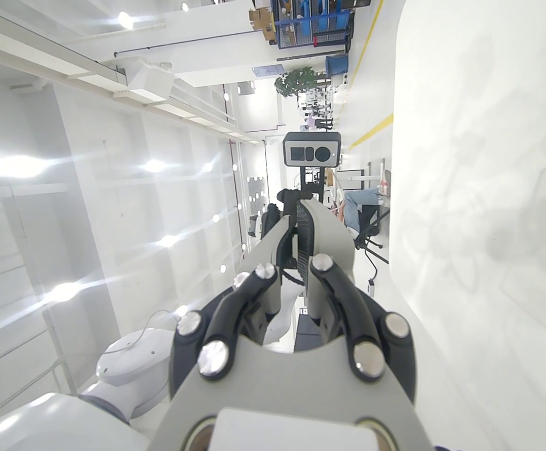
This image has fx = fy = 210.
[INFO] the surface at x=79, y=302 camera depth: 4.23 metres
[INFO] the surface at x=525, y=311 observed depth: 0.16 metres
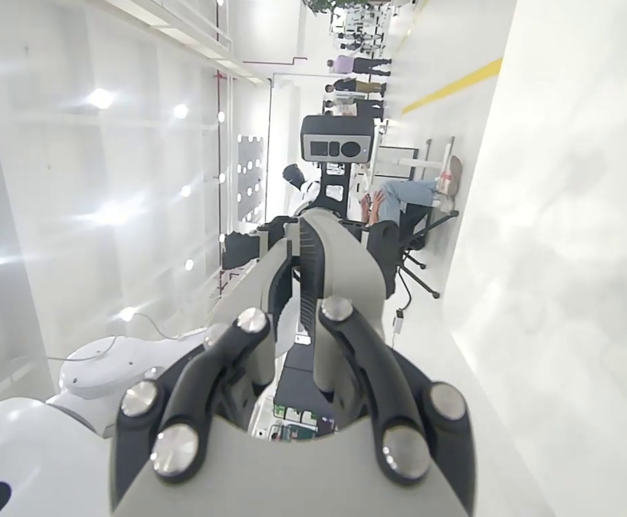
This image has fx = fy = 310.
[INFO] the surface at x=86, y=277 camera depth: 4.53 metres
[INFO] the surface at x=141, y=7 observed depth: 4.23 metres
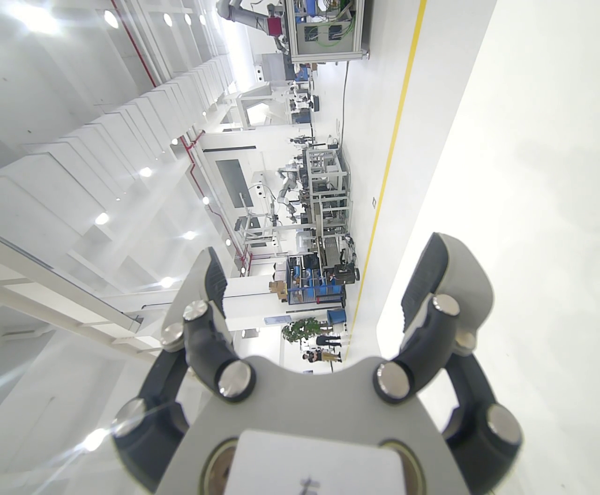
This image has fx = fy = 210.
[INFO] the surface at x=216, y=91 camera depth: 4.90 metres
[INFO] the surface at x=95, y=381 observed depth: 3.87 metres
